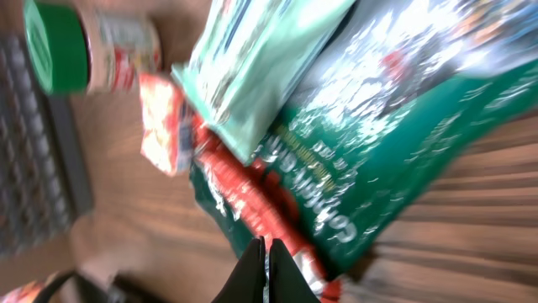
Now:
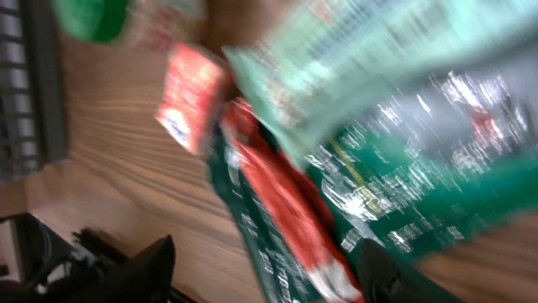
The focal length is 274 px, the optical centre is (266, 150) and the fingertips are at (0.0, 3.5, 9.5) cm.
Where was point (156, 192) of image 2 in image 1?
[161, 221]
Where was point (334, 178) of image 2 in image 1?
[287, 166]
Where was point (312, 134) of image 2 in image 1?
[248, 122]
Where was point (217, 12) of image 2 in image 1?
[169, 37]
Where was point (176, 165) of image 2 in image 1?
[171, 192]
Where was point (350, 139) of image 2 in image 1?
[291, 121]
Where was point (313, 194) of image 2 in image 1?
[275, 188]
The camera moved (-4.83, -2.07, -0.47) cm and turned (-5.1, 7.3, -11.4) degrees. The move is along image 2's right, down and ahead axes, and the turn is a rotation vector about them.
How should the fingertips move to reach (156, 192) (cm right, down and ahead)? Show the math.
Match in image 1: (161, 221)
Lens distortion: small
With the camera's turn undone = (161, 221) rotated by (5.1, -7.3, 11.4) degrees = (111, 173)
Shift in x = 111 - 156 = -45 px
Pixels from centre = 111 - 266 = -155 px
Depth = (focal length * move right - pixels from centre * move ahead) / shift = (274 * (-4.83) - (-155) * (-0.47)) / (-45) = (-1323.42 - 72.85) / (-45) = -1396.27 / (-45) = 31.0 cm
Right of the camera = (x - centre x) * depth / focal length = (156 - 266) * 31.0 / 274 = -12.4 cm
Down from the camera = (y - centre y) * depth / focal length = (192 - 150) * 31.0 / 274 = 4.8 cm
From the fingertips = (right, down, depth) - fingertips = (-12.4, 4.8, 31.0) - (0.0, 3.5, 9.5) = (-12.4, 1.3, 21.5) cm
Would the fingertips close on that exact spot? no
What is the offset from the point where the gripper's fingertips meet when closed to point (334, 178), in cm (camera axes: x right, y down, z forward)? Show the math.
Match in image 1: (287, 166)
Lens distortion: small
With the camera's turn undone = (287, 166) rotated by (5.1, -7.3, 11.4) degrees = (251, 142)
Shift in x = 251 - 334 = -83 px
Pixels from centre = 251 - 266 = -15 px
Depth = (focal length * move right - pixels from centre * move ahead) / shift = (274 * (-4.83) - (-15) * (-0.47)) / (-83) = (-1323.42 - 7.05) / (-83) = -1330.47 / (-83) = 16.0 cm
Right of the camera = (x - centre x) * depth / focal length = (334 - 266) * 16.0 / 274 = 4.0 cm
Down from the camera = (y - centre y) * depth / focal length = (178 - 150) * 16.0 / 274 = 1.6 cm
From the fingertips = (right, down, depth) - fingertips = (4.0, 1.6, 16.0) - (0.0, 3.5, 9.5) = (4.0, -1.9, 6.5) cm
Would the fingertips close on that exact spot? no
